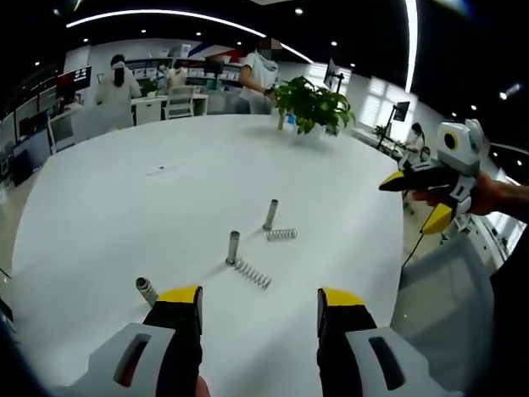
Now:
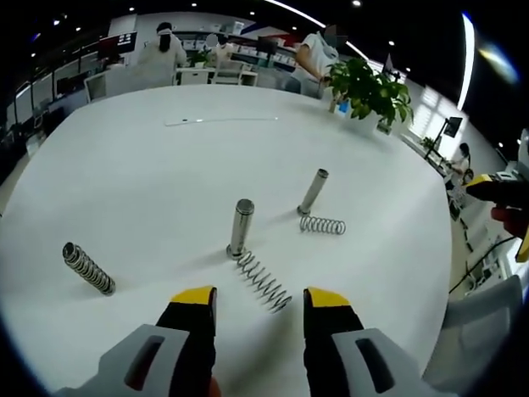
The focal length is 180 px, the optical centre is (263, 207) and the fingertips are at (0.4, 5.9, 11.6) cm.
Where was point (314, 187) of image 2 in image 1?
[271, 211]
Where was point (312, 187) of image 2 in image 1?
[269, 211]
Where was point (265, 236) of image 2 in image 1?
[246, 249]
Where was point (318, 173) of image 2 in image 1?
[271, 203]
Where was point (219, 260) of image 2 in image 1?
[222, 269]
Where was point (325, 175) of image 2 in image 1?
[277, 203]
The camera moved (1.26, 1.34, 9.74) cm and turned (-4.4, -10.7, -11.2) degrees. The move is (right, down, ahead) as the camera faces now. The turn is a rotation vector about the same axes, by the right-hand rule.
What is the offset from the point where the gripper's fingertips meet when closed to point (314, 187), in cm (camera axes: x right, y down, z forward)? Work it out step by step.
Match in image 1: (271, 211)
Lens distortion: too large to triangulate
Depth ≈ 17.5 cm
Right of the camera ≈ 5.2 cm
Down from the camera ≈ -2.1 cm
Offset = (right, down, depth) - fingertips = (5.2, -2.1, 17.5) - (0.4, 5.9, 11.6) = (4.8, -8.0, 5.9) cm
Between the fingers? no
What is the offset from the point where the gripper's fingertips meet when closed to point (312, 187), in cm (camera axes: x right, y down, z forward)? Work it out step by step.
Match in image 1: (269, 211)
Lens distortion: too large to triangulate
Depth ≈ 17.7 cm
Right of the camera ≈ 5.0 cm
Down from the camera ≈ -2.1 cm
Offset = (right, down, depth) - fingertips = (5.0, -2.1, 17.7) - (0.4, 5.9, 11.6) = (4.6, -8.0, 6.1) cm
Between the fingers? no
